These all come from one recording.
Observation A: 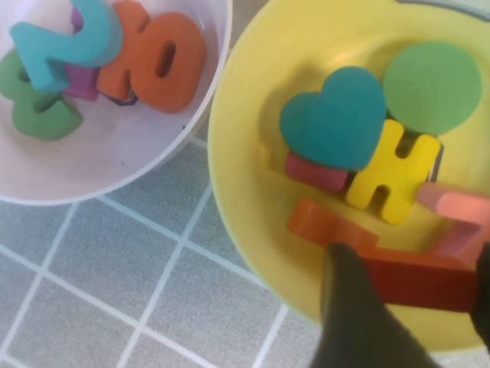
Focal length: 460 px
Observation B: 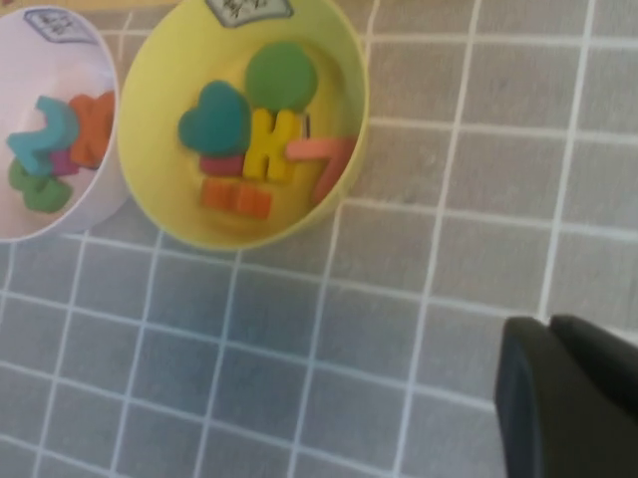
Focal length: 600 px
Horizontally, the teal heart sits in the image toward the left.
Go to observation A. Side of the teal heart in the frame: right.
